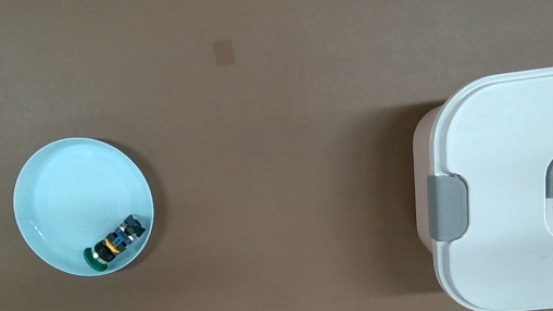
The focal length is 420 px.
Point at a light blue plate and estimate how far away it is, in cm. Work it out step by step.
Pixel: (77, 188)
Opposite edges: (20, 175), (147, 238)
Size in the image = sqrt((147 - 20)**2 + (238 - 175)**2) = 142 px
True size ~ 18.6 cm
Distance = focal length * true size / size in the image = 420 * 18.6 / 142 = 55.0 cm
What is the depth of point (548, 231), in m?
0.412
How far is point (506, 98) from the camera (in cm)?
38.8
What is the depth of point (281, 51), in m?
0.530
